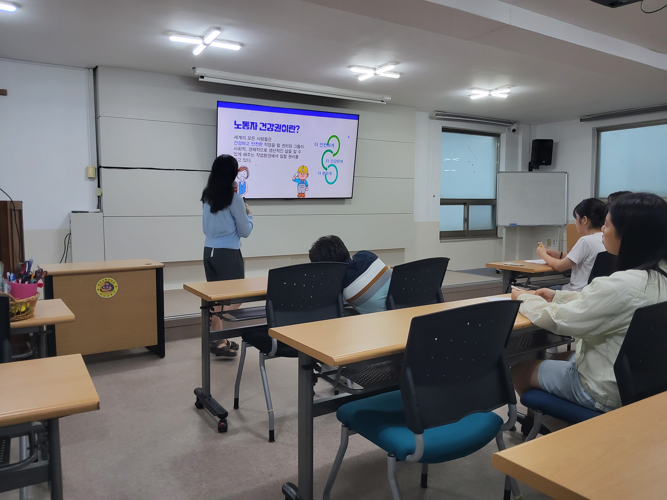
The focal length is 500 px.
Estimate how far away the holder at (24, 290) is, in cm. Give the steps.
Opposite edges: (9, 284), (43, 285)
Actual size ≈ 15.0 cm
Size in the image = sqrt((43 - 9)^2 + (285 - 284)^2) = 34 px
Depth = focal length * actual size / size in the image = 500 * 15.0 / 34 = 220.6 cm
